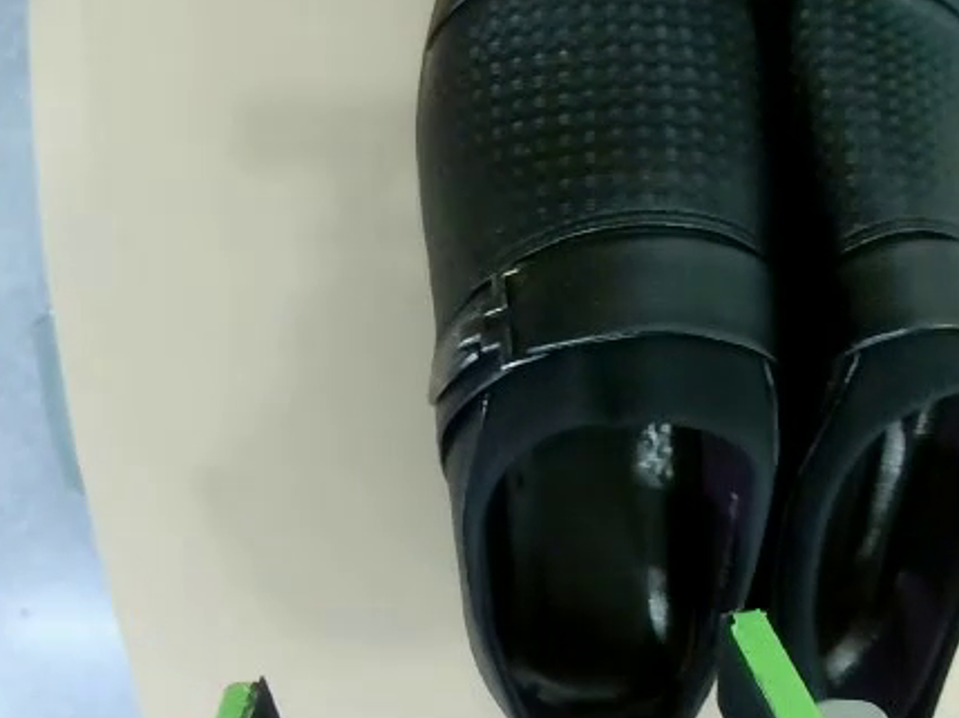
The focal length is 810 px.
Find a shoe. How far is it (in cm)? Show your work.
Location: (591, 90)
Edge pixels: (440, 338), (772, 318)
Size in pixels = √((772 − 440)² + (338 − 318)²) = 333 px
Physical size ≈ 7.5 cm
Depth = focal length × physical size / size in pixels = 810 × 7.5 / 333 = 18.2 cm
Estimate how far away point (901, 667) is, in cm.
20.5
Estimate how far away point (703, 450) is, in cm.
17.6
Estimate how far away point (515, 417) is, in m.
0.164
